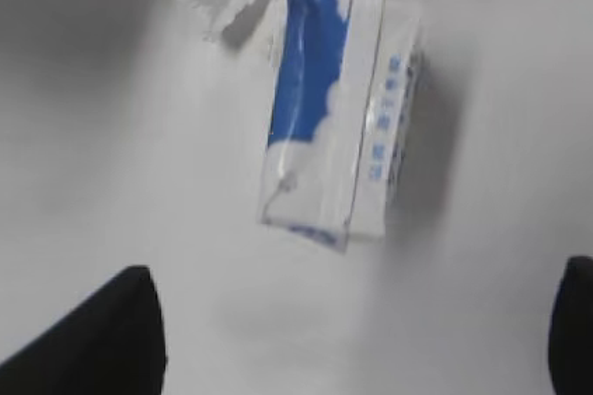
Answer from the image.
What left-right and up-down translation of the end effector aligns it with the milk seen at (337, 118), leaving depth alone?
left by 0.4cm, up by 1.3cm
How far ahead of the fingertips, in the direction they point, is the milk seen at (337, 118)?
roughly 6.8cm
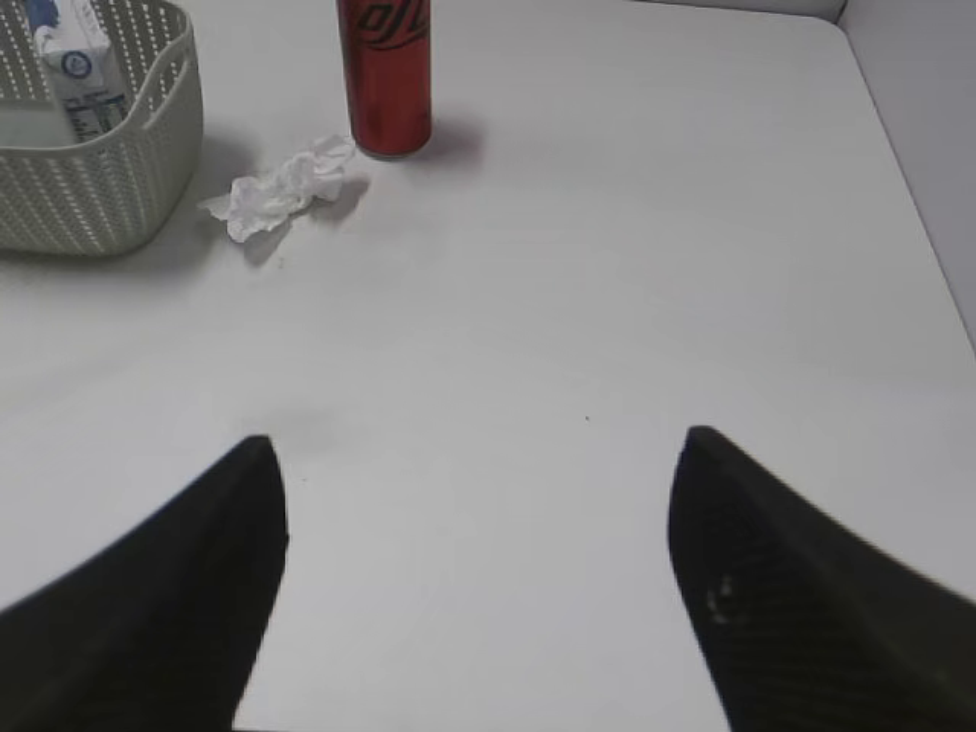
What left-right and up-down translation of the end effector aligns it with the milk seen at (84, 77), leaving depth alone?
left by 21.5cm, up by 3.2cm
How far ahead of the fingertips, in the direction they point, is the milk seen at (84, 77)?
roughly 34.9cm
